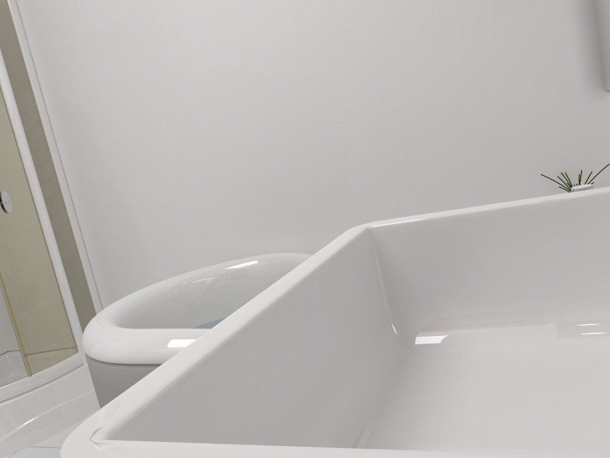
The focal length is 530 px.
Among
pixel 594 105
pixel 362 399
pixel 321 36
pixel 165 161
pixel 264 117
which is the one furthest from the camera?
pixel 165 161

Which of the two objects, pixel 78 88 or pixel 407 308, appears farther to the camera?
pixel 78 88

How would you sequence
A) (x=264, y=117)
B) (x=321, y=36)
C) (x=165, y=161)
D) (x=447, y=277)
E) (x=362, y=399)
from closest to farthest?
1. (x=362, y=399)
2. (x=447, y=277)
3. (x=321, y=36)
4. (x=264, y=117)
5. (x=165, y=161)

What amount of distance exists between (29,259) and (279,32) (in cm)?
158

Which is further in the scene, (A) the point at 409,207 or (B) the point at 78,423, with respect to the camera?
(B) the point at 78,423

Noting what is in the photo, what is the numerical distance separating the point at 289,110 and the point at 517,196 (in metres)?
0.98

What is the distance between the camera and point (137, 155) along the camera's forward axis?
260 centimetres

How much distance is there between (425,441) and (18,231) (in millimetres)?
2437

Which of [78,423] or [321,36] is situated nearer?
[321,36]

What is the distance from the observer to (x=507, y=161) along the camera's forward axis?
1.97 metres

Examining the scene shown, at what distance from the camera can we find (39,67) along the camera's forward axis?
272 cm

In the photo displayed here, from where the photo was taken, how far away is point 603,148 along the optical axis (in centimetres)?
185

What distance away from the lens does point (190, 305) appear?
2.23 m

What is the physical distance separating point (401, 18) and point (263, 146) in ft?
2.55

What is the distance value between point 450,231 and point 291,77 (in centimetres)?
158

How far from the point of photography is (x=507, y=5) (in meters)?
1.86

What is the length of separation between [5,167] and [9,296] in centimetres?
60

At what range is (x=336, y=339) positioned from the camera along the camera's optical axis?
663mm

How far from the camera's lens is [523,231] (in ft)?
2.50

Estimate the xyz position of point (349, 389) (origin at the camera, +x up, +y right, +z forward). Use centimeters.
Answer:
(-20, 6, 66)

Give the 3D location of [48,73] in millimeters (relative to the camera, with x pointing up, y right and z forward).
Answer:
(798, -1313, 2705)

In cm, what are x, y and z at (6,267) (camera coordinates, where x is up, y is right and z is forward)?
(-18, -138, 244)

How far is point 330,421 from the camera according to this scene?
0.60 m
